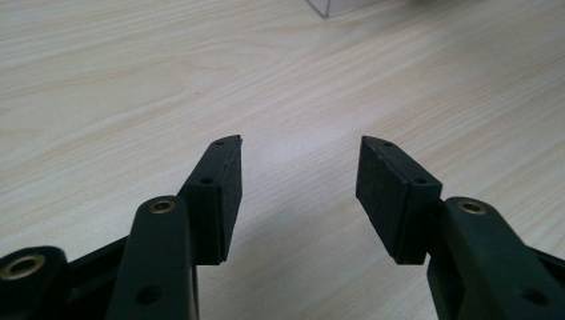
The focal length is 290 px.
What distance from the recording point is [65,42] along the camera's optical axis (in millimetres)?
175

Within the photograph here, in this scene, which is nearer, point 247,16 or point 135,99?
point 135,99

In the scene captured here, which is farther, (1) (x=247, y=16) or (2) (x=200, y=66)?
(1) (x=247, y=16)

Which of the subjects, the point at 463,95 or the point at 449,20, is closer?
the point at 463,95

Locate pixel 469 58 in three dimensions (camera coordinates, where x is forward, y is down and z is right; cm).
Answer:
(18.9, -6.7, 12.3)

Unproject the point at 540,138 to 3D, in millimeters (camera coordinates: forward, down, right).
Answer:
(159, -12, 143)

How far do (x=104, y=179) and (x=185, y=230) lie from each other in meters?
0.090

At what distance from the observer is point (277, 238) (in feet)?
0.406

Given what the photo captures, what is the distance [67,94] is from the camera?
0.511 feet

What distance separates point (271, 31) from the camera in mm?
191

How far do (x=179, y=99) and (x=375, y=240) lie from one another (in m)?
0.123

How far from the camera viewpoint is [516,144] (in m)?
0.156

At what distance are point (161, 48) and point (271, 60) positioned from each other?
0.222 feet

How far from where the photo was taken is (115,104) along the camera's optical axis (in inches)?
6.07

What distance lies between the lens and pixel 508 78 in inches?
7.15

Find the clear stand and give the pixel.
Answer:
(347, 6)

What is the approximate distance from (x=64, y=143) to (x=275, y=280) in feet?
0.397

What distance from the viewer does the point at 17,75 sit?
16.0 cm
